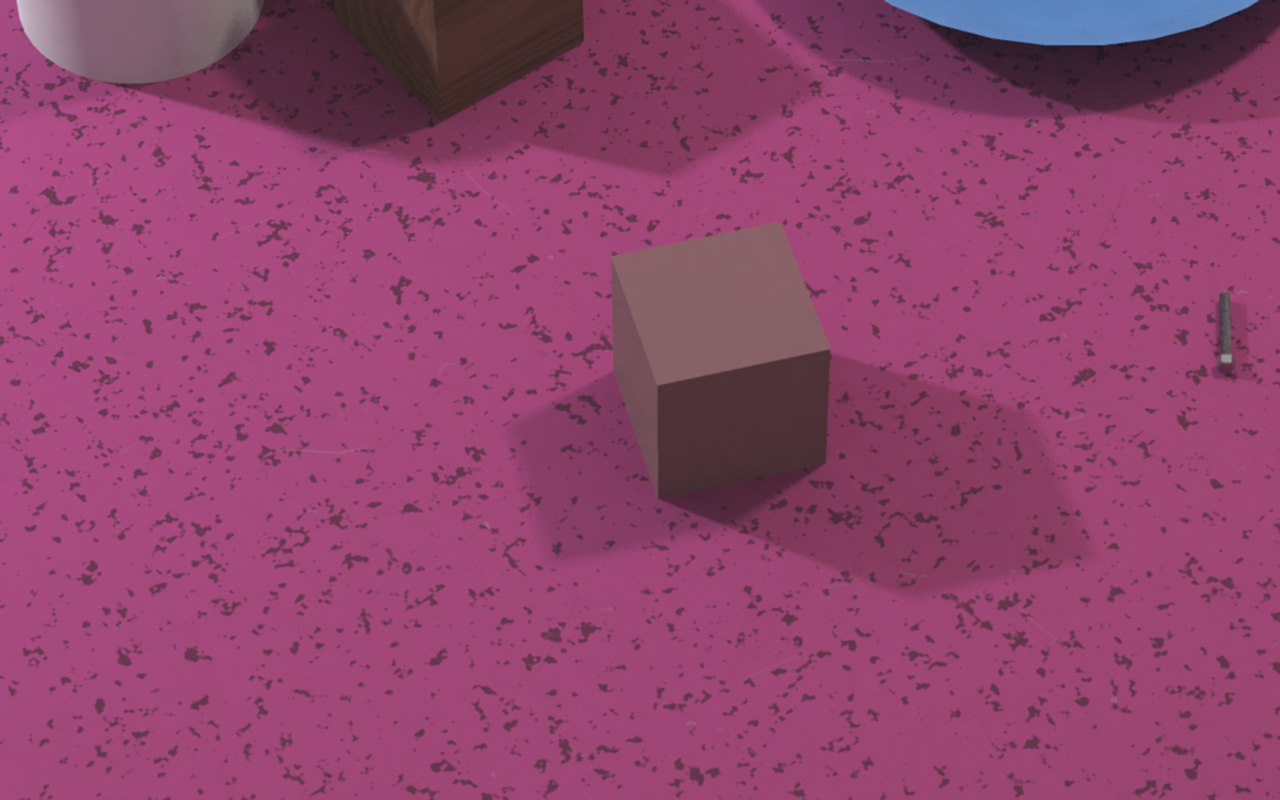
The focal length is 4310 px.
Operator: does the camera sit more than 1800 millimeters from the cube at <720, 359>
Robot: No
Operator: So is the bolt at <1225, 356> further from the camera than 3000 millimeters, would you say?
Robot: No
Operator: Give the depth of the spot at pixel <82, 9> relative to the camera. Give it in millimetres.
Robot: Its depth is about 1239 millimeters.
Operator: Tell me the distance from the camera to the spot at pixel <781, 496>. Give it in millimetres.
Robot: 1157 millimeters or so.
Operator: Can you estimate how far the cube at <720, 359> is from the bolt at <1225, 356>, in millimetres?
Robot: Best guess: 150 millimeters.
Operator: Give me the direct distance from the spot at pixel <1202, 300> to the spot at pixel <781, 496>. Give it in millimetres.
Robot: Around 138 millimeters.
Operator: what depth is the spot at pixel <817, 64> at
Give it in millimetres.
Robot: The camera is 1262 millimeters from the spot at pixel <817, 64>.
